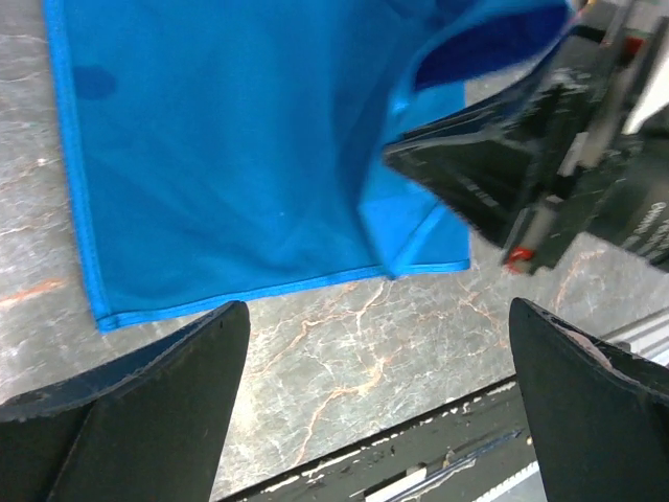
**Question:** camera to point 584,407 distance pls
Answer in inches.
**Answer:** 3.5

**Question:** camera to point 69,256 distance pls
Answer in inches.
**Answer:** 10.3

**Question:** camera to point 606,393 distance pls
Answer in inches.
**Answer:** 3.1

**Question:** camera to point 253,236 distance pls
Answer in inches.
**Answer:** 12.2

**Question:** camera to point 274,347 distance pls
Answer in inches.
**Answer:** 12.9

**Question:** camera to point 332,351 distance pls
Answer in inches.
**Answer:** 13.9

